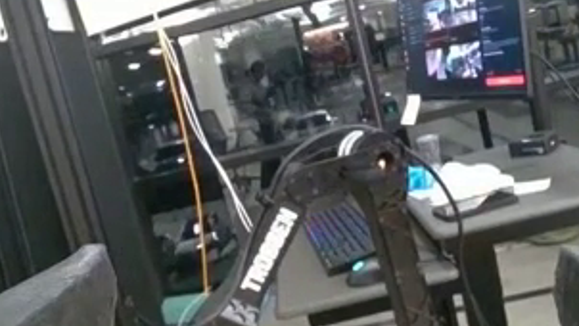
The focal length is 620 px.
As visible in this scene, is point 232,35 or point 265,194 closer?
point 265,194

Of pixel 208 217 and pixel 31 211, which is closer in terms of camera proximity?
pixel 31 211

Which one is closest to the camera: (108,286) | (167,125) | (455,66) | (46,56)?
(108,286)

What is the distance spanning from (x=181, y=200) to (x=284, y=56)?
1.027m

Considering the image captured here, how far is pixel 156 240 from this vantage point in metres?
3.630

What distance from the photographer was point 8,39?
2.158 feet

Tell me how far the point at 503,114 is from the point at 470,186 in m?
2.274

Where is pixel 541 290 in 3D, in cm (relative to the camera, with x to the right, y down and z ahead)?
(122.8, 62.1, 300.2)

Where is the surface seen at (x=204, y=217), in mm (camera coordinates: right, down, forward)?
(-495, 317, 3597)

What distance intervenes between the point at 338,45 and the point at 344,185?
2.948 metres

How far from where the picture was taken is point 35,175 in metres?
2.775

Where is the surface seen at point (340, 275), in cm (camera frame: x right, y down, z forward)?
(10.4, 22.8, 126.0)

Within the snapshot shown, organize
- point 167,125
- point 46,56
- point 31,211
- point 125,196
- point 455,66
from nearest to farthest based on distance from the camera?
1. point 46,56
2. point 455,66
3. point 31,211
4. point 125,196
5. point 167,125

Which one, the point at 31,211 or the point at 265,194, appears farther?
the point at 31,211

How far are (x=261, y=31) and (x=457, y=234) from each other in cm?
257.9

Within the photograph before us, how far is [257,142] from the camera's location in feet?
11.769

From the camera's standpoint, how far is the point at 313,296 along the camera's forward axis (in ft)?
3.954

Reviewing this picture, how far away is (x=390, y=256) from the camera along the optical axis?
681 mm

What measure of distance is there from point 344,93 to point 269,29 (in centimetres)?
55.7

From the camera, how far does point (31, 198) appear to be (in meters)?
2.745

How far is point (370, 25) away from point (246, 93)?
80.9 cm

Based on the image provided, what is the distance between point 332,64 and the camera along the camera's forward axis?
352.7cm

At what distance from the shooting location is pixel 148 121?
3563 mm
